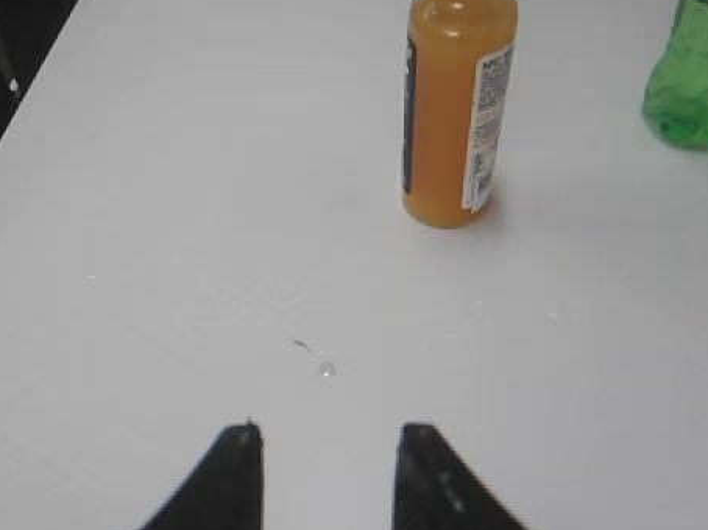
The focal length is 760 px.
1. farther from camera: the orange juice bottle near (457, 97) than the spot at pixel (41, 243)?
no
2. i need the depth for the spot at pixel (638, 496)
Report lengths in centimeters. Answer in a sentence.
Measured from the camera, the spot at pixel (638, 496) is 35 cm away.
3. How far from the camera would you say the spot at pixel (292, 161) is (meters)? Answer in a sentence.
From the lens, the spot at pixel (292, 161) is about 0.50 m away.
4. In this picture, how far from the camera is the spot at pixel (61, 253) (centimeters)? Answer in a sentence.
Relative to the camera, the spot at pixel (61, 253) sits at a depth of 45 cm.
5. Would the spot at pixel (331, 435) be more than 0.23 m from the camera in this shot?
yes
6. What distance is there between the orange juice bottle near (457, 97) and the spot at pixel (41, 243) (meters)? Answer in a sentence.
Taking depth into account, the orange juice bottle near (457, 97) and the spot at pixel (41, 243) are 0.26 m apart.
